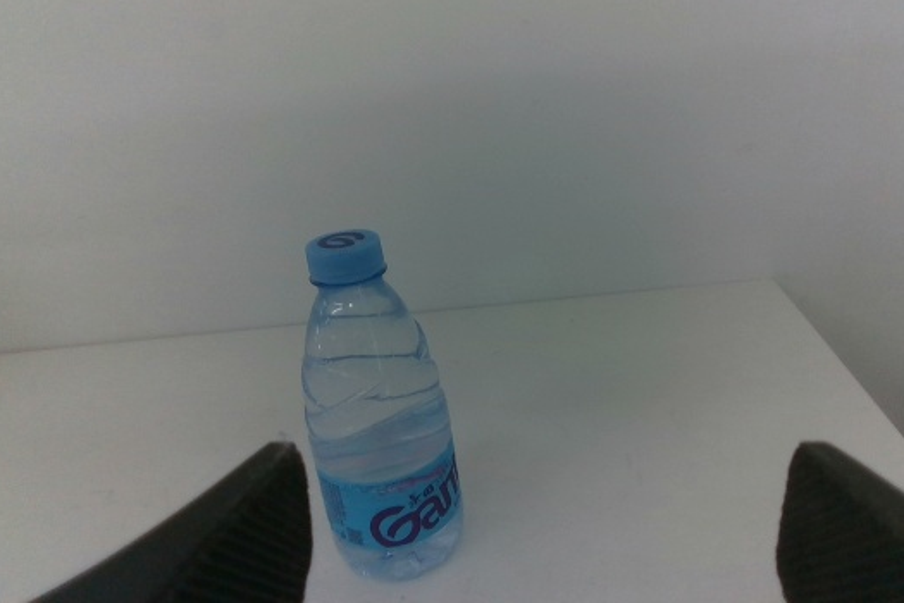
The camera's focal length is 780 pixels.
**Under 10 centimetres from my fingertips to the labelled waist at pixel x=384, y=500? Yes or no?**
No.

